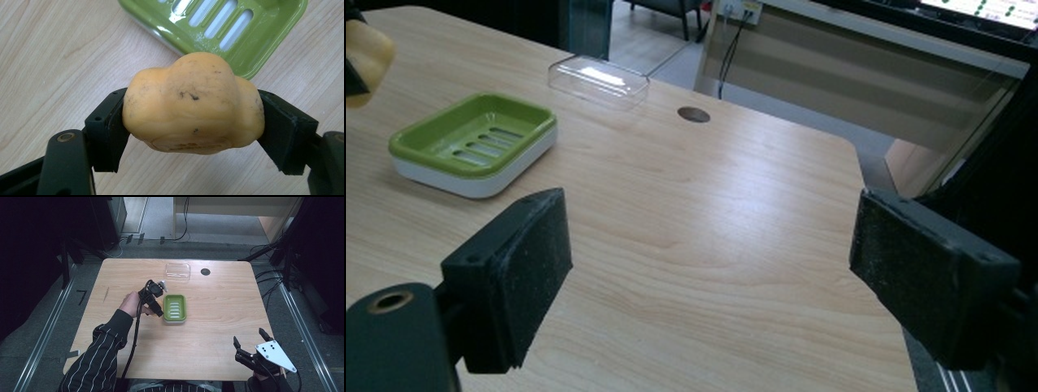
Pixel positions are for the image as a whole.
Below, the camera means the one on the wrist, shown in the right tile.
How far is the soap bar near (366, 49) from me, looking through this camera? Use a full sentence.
Measured from the camera, the soap bar near (366, 49) is 26.3 cm away.

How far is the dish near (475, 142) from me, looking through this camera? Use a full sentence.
Measured from the camera, the dish near (475, 142) is 35.1 cm away.

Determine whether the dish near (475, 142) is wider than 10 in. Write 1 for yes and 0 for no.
0

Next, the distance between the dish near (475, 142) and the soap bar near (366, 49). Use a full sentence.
The estimated distance from the soap bar near (366, 49) to the dish near (475, 142) is 10.8 cm.

